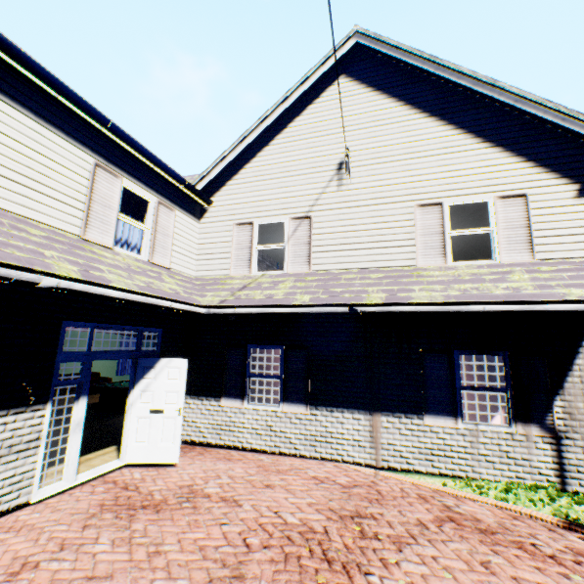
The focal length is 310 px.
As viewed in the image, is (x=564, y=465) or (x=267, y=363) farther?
(x=267, y=363)

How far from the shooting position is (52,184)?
18.4 feet

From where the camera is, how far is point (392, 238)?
7.70m

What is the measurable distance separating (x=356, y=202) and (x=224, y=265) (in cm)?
410

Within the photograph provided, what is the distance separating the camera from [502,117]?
7.32m

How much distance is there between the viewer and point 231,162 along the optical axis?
929 cm

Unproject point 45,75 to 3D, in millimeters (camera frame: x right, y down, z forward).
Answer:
(-4005, -3524, 5120)

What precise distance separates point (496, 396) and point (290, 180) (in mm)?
9238

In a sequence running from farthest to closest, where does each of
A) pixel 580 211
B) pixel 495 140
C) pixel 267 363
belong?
pixel 267 363, pixel 495 140, pixel 580 211

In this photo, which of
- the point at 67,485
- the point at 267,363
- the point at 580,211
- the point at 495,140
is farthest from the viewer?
the point at 267,363

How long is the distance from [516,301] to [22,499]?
887 centimetres

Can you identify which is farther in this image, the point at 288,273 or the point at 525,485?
the point at 288,273

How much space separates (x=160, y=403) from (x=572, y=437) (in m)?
8.41

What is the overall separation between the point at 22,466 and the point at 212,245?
626 cm

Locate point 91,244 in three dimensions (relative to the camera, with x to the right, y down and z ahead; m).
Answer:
(-3.90, -0.94, 6.18)

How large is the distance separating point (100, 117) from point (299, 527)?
789 centimetres

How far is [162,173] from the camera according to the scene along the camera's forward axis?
26.2ft

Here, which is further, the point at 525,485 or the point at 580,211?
the point at 580,211

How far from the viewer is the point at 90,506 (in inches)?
207

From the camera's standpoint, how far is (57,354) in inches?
222

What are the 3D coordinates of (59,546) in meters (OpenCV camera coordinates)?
(-3.00, 3.28, 4.19)

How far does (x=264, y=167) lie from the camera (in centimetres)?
927

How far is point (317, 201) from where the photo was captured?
8527 mm
